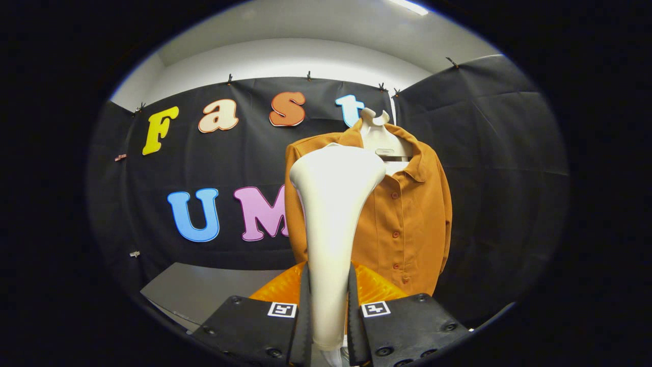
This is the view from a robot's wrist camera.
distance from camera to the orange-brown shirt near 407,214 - 0.37 metres
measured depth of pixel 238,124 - 0.76 metres
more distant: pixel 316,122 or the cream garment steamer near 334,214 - pixel 316,122
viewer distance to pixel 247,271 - 0.44 metres
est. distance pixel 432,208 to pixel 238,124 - 0.99 metres
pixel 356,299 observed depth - 0.08 metres
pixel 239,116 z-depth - 0.76 metres
